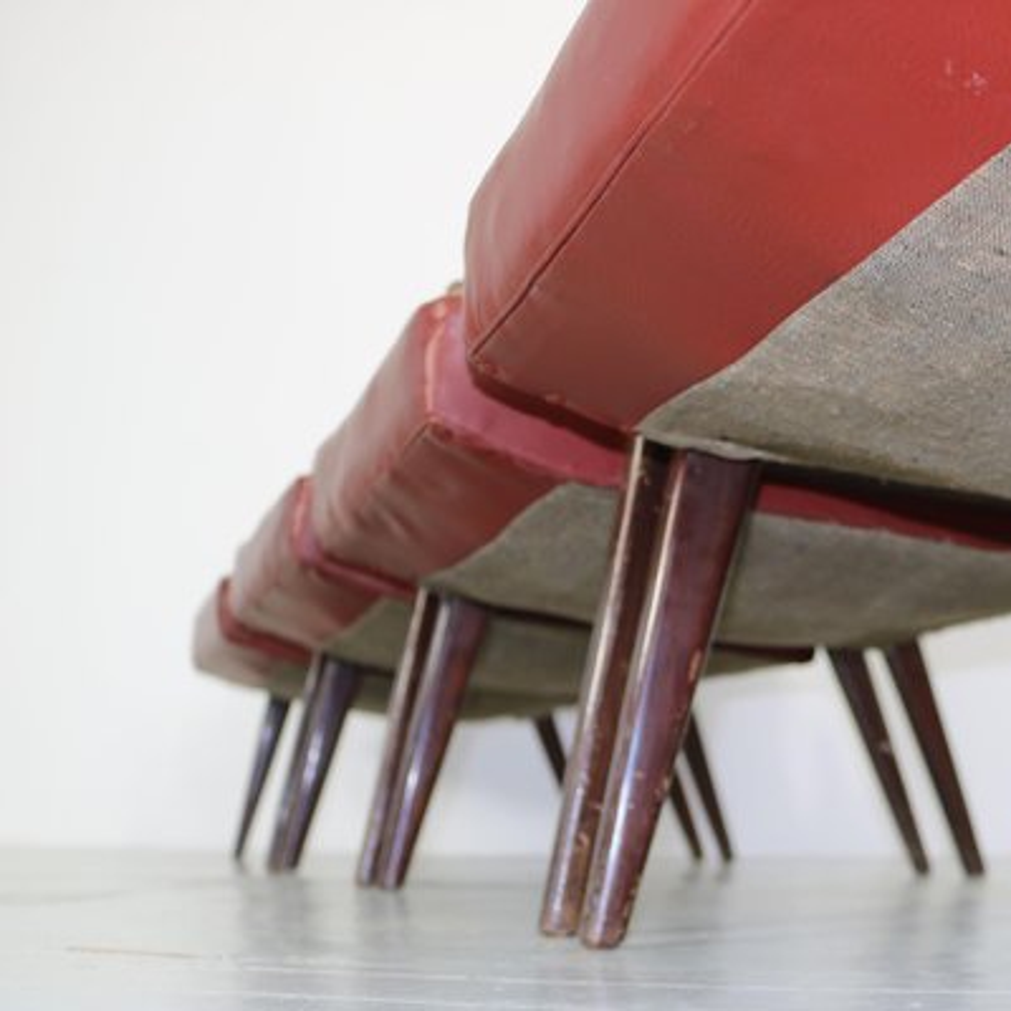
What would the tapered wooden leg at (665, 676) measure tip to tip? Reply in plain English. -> Looks like 0.27 metres.
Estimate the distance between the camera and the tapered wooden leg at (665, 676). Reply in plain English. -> Close to 1.41 metres.
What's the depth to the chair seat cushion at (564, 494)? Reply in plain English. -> About 1.63 metres from the camera.
